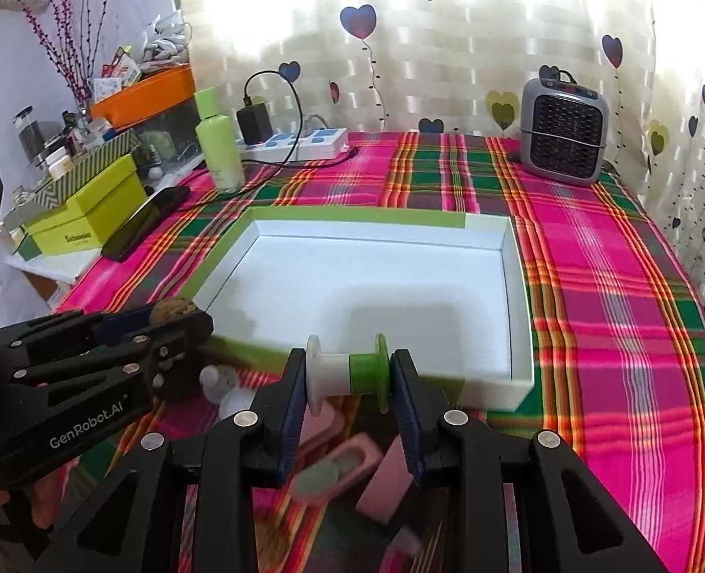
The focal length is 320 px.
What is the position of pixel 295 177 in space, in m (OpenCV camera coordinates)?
(-0.077, -0.148, 0.405)

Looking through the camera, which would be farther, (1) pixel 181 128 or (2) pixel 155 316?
(1) pixel 181 128

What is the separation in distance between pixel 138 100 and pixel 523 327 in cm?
67.8

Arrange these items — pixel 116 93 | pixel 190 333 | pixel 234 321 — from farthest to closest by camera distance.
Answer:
pixel 116 93
pixel 234 321
pixel 190 333

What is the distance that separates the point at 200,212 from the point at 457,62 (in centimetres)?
47.6

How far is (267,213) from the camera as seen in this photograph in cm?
28.9

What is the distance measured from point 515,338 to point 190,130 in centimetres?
68.2

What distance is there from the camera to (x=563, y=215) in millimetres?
282

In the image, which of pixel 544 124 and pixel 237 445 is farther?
pixel 544 124

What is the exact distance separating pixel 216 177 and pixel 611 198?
545 mm

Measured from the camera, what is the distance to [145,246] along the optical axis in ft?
1.135

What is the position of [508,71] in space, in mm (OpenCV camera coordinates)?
(266, -361, 391)

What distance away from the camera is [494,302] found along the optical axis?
21.5 centimetres

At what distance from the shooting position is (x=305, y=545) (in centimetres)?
12.1

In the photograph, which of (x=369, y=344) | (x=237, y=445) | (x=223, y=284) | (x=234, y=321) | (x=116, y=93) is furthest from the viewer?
(x=116, y=93)

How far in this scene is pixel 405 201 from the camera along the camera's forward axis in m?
0.321

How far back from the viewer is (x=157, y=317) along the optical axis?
0.151 metres

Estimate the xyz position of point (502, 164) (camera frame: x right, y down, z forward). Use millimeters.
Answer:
(209, -167, 377)

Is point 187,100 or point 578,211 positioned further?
point 187,100

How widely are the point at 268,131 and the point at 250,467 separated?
1.748 feet

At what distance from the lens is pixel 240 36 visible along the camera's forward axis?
44.8 cm

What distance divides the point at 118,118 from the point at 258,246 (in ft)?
1.685

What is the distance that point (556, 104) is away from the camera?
265mm
